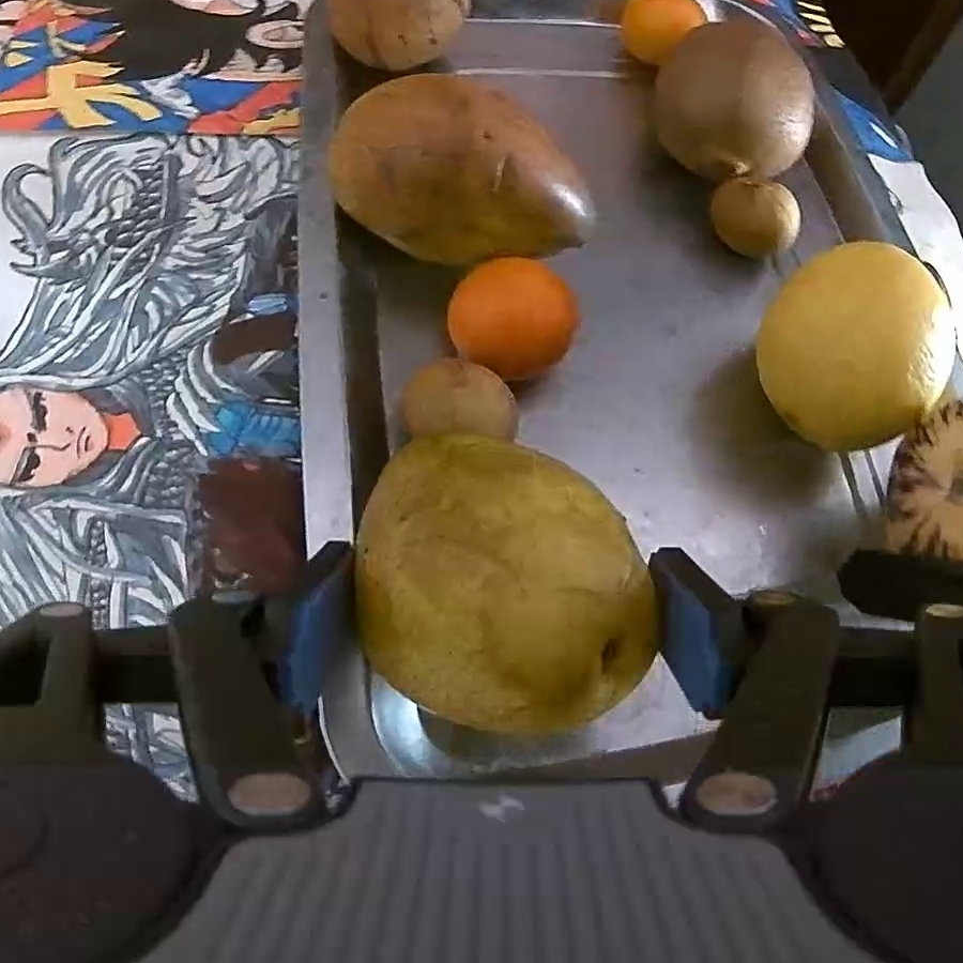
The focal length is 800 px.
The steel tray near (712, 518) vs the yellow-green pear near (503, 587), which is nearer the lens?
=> The yellow-green pear.
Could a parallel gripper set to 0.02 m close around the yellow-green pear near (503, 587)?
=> No.
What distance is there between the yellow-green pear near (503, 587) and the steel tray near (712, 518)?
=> 99 mm.
